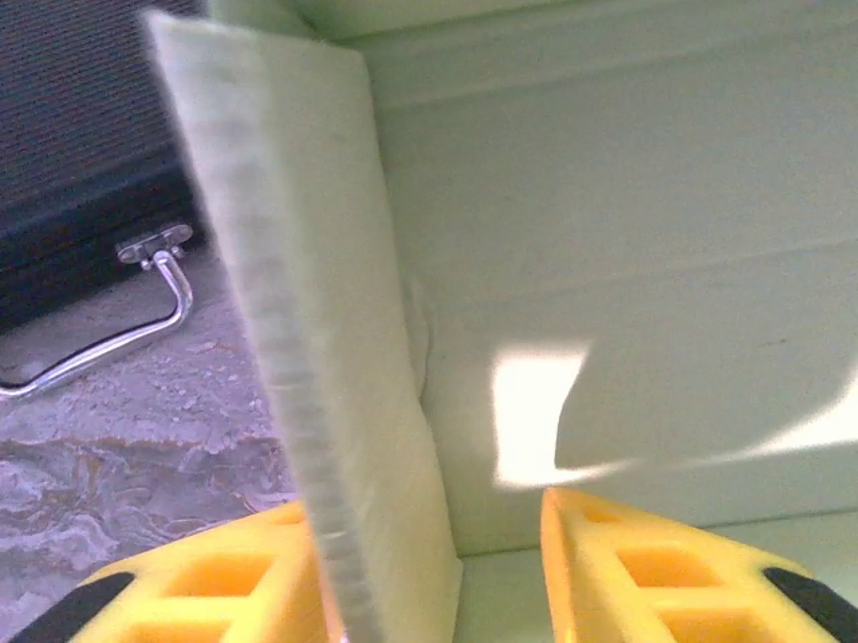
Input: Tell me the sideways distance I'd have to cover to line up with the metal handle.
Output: 154 millimeters to the left
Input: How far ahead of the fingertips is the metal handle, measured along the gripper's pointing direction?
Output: Approximately 156 millimeters
